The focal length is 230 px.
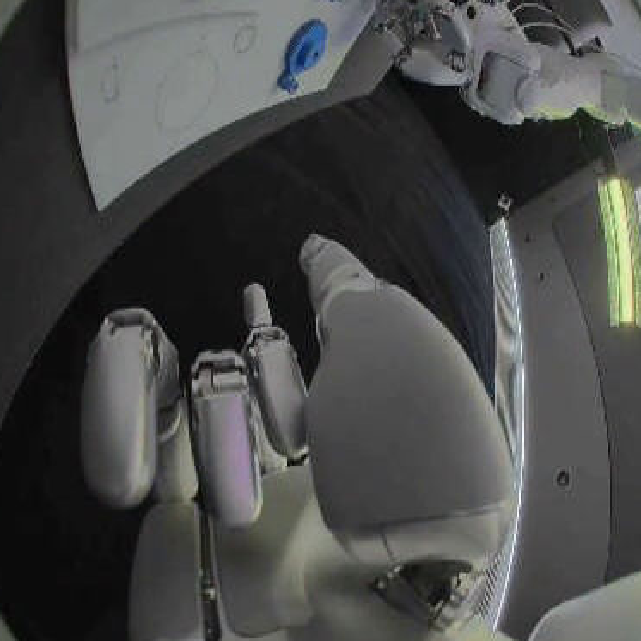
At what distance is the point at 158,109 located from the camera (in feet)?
0.403

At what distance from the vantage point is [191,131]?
176mm

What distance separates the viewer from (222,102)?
18.0 centimetres

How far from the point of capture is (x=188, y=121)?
0.528 ft

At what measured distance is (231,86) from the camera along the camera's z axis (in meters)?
0.173

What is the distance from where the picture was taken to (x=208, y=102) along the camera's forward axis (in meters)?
0.165

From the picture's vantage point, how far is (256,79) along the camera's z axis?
0.193 meters

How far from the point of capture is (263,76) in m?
0.197
